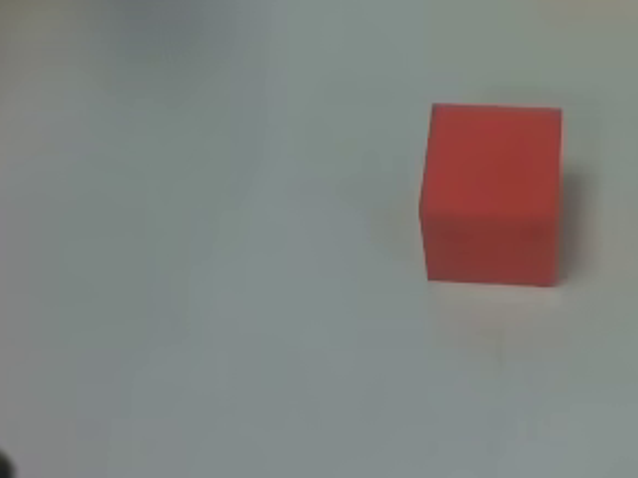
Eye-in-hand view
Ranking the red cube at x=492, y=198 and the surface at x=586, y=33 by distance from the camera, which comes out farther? the surface at x=586, y=33
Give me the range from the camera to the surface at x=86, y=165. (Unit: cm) about 45.3 centimeters
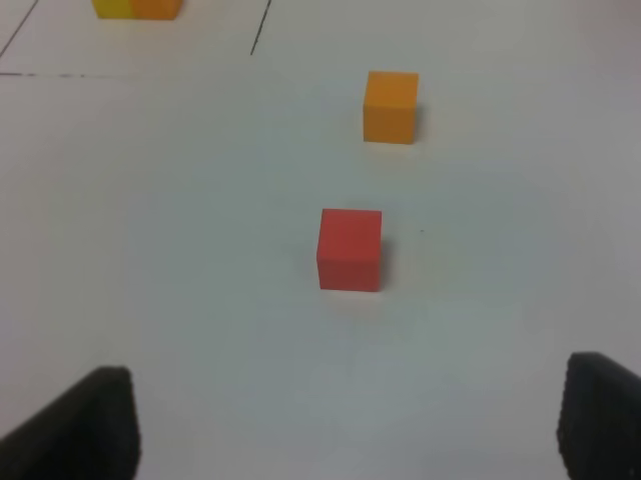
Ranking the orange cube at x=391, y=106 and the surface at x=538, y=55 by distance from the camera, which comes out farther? the surface at x=538, y=55
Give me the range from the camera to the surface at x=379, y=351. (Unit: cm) about 38.5 centimeters
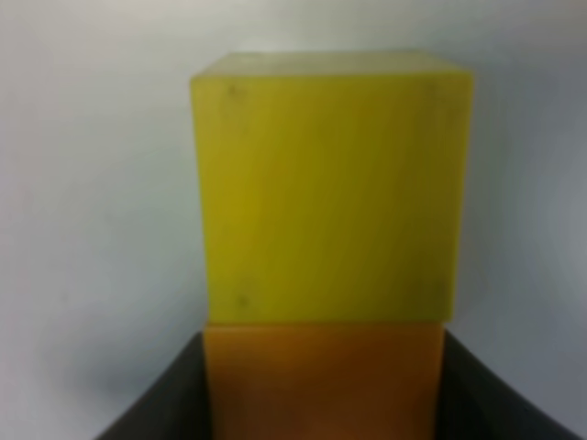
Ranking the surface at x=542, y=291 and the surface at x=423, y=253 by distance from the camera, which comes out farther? the surface at x=542, y=291
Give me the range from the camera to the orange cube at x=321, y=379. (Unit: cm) about 10.8 centimeters
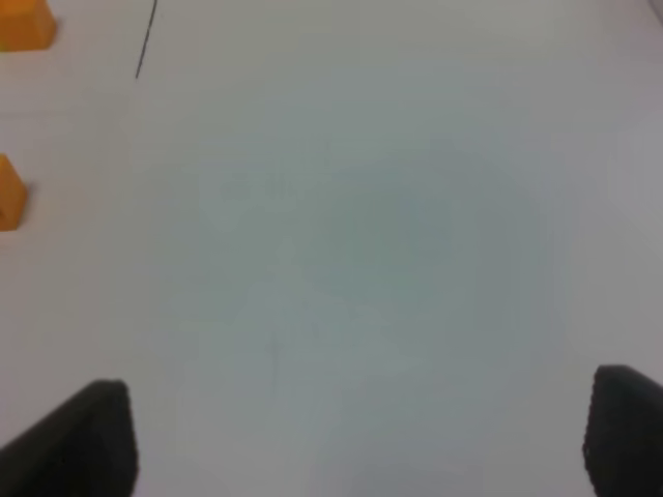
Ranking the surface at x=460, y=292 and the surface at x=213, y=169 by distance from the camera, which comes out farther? the surface at x=213, y=169
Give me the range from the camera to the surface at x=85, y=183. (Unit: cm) about 47.9 centimeters
